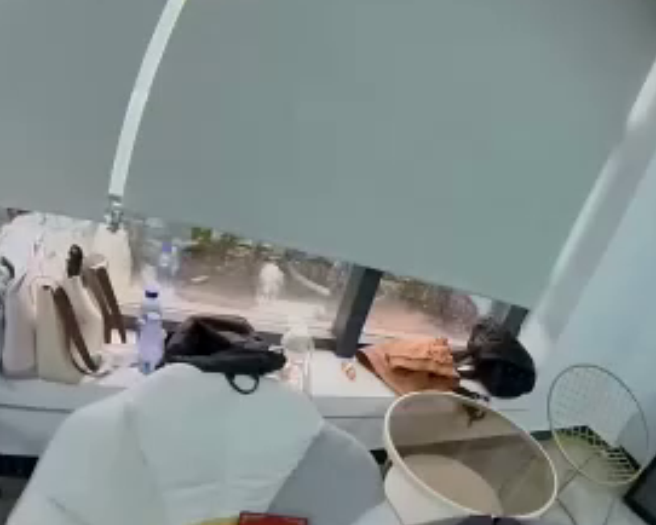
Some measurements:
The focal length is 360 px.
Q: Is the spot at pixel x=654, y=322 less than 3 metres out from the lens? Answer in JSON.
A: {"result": true}
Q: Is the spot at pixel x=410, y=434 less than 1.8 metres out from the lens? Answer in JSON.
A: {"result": true}
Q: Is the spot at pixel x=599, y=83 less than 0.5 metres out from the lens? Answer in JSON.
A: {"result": false}
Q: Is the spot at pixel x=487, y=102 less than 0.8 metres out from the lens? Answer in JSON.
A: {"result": false}
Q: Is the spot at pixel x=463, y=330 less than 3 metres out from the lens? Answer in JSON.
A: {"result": true}
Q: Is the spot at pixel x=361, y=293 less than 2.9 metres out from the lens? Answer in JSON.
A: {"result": true}
